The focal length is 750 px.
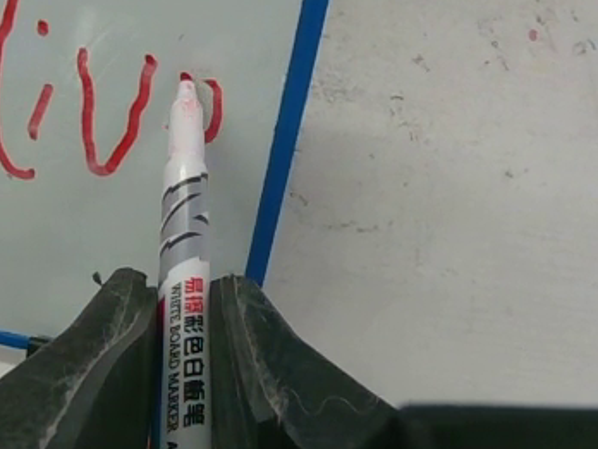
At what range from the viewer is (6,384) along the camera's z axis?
84 mm

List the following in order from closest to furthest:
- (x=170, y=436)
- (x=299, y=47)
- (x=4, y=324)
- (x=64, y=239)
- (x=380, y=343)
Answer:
(x=170, y=436) < (x=299, y=47) < (x=64, y=239) < (x=4, y=324) < (x=380, y=343)

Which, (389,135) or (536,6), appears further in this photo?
(536,6)

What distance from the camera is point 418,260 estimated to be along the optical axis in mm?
304

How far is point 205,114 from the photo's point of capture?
0.635 ft

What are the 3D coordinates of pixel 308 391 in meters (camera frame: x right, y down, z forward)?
(0.001, 0.019, 0.086)

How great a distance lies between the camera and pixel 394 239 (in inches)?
11.98

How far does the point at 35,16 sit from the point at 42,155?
0.041 m

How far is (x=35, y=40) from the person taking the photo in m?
0.183

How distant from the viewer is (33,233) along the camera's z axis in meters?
0.217

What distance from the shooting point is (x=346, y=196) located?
1.002 feet

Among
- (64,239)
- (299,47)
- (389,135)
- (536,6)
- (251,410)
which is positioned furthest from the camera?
(536,6)

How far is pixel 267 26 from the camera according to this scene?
0.591 ft

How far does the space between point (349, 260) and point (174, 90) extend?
0.130m

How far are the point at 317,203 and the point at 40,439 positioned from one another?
0.239 m

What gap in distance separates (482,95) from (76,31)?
0.649 ft

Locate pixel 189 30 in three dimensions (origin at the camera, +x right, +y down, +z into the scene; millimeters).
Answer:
(-27, -48, 181)

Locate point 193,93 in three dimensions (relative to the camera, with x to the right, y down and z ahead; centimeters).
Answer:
(-2.6, -3.2, 18.0)

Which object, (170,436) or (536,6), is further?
(536,6)

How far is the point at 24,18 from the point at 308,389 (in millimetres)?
136

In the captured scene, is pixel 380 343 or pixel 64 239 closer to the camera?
pixel 64 239

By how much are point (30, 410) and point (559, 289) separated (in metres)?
0.269

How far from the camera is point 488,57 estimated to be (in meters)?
0.334
